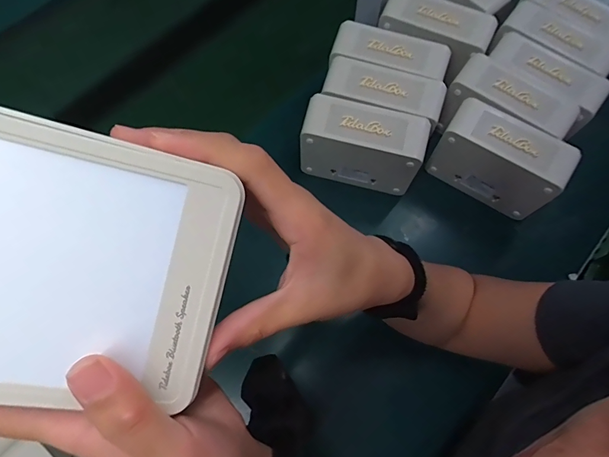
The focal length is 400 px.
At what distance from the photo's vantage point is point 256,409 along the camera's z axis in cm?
26.4

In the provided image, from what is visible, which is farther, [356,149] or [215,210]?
[356,149]

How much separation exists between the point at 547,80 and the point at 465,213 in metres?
0.18

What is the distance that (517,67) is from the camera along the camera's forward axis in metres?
0.46

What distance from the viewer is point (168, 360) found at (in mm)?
160

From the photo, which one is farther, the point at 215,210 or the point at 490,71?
the point at 490,71

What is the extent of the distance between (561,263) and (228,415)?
1.458ft

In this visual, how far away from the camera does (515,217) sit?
1.624ft

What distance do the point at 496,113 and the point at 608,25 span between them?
192 mm

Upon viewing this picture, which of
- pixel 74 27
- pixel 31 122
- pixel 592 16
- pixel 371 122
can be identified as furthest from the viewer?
pixel 74 27

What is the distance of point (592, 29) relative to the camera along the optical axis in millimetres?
470

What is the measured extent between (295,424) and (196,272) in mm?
157

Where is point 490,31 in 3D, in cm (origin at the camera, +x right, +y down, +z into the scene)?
(22.2, -23.5, 47.5)

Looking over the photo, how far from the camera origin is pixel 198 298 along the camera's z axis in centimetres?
16.1

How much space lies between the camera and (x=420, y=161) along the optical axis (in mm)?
428

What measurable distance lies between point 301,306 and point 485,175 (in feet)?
1.16

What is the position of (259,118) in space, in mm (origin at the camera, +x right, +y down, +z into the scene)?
(-72, -176, 636)

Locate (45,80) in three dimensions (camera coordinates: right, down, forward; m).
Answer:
(-0.400, -0.228, 0.615)

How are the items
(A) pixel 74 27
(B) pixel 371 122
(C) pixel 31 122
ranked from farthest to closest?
(A) pixel 74 27 > (B) pixel 371 122 > (C) pixel 31 122

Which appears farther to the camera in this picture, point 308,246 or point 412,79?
point 412,79

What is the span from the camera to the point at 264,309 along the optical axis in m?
0.19

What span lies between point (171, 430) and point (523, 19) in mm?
564

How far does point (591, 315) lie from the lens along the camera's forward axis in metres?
0.28
